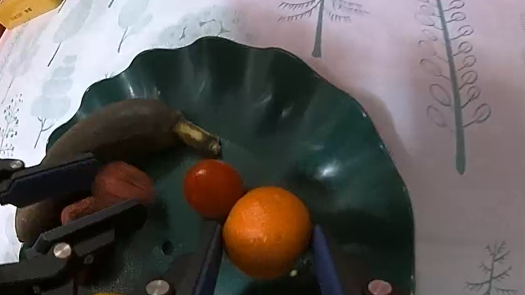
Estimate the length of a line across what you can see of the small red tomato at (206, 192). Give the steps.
Actual size: about 2.7 cm
Edge pixels: (193, 209), (229, 165)
Size in pixels = sqrt((229 - 193)^2 + (209 - 165)^2) = 57 px
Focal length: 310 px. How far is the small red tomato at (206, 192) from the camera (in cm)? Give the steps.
Depth = focal length * actual size / size in pixels = 310 * 2.7 / 57 = 14.7 cm
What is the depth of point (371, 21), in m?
0.178
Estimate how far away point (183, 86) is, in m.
0.175
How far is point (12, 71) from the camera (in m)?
0.292
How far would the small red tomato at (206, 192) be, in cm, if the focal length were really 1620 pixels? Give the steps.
Depth = focal length * actual size / size in pixels = 1620 * 2.7 / 57 = 76.7 cm
